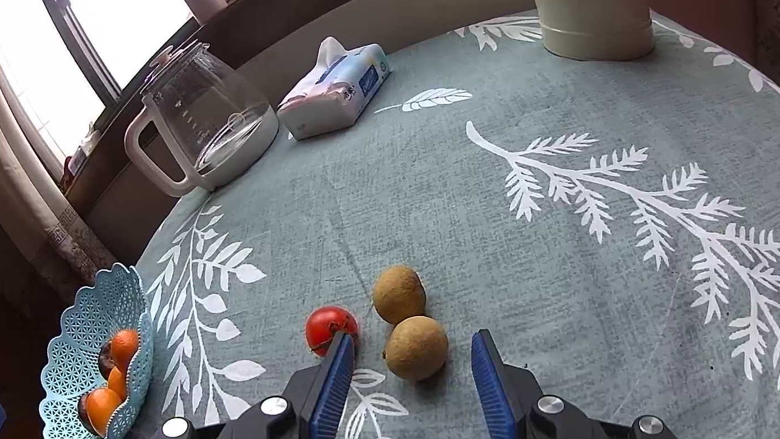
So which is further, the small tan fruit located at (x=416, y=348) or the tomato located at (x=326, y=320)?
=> the tomato
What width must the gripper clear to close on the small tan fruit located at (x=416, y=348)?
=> roughly 2.5 centimetres
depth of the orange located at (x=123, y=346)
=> roughly 19.2 centimetres
